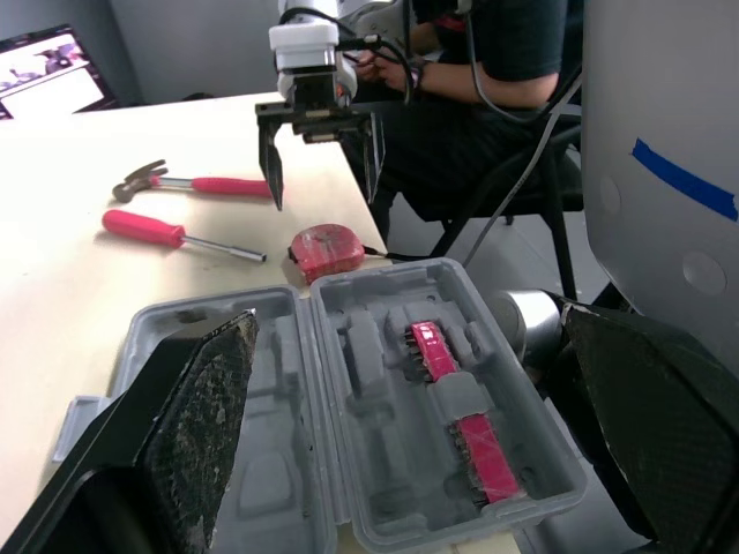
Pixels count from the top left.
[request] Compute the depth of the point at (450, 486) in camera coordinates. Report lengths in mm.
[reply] It's roughly 234 millimeters from the lens.
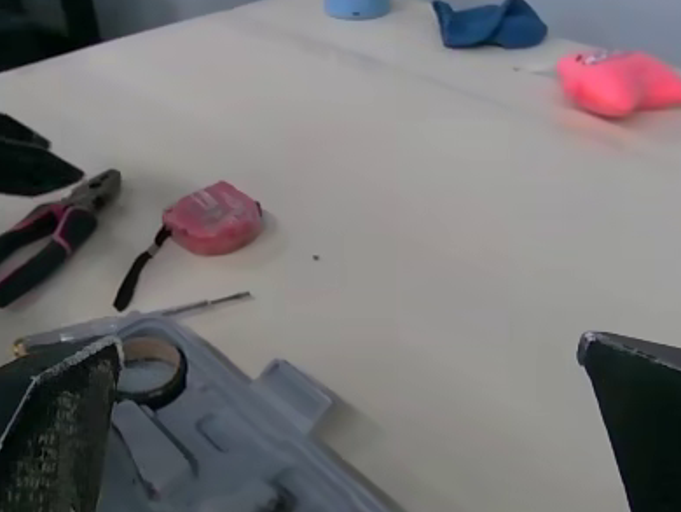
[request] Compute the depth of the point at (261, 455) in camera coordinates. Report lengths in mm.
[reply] It's roughly 284 millimeters from the lens.
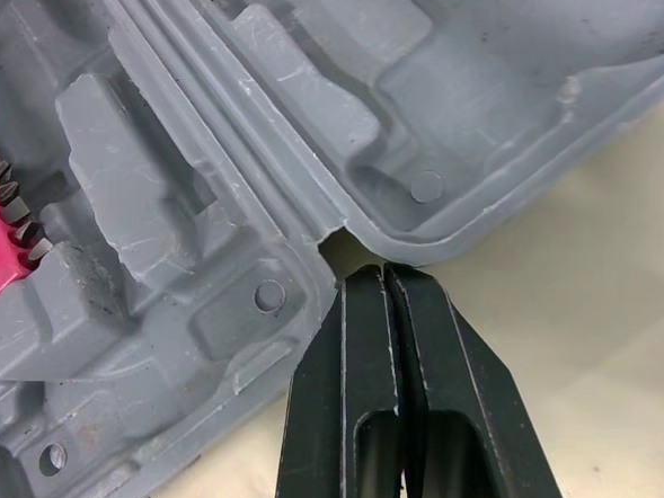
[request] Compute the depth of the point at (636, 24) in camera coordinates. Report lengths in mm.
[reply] It's roughly 94 millimeters from the lens.
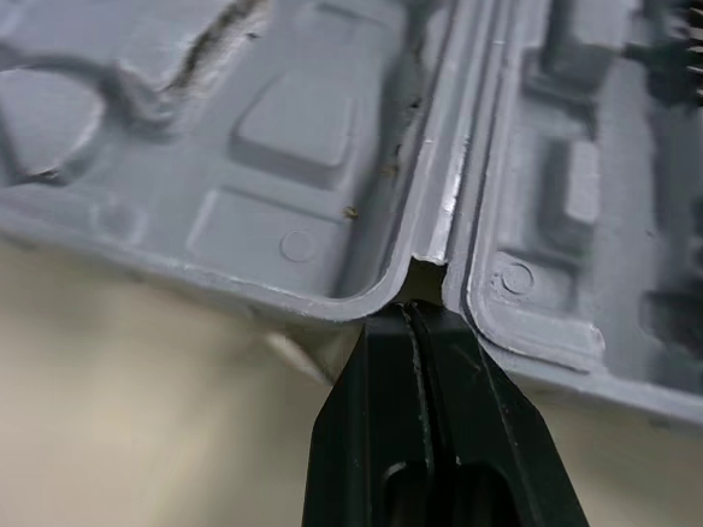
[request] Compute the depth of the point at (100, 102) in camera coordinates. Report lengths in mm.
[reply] It's roughly 115 millimeters from the lens.
